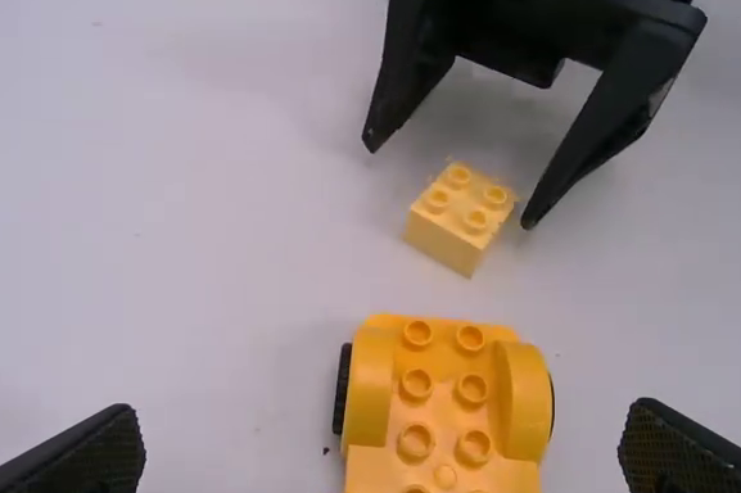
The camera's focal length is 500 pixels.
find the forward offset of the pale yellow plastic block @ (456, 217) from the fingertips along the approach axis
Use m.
0.104m.
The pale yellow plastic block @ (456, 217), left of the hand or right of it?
Right.
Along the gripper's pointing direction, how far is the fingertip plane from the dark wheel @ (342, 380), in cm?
4.0cm.
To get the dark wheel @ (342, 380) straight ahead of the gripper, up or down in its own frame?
Down.
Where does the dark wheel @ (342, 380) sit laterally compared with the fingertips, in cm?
Left by 1.1cm.
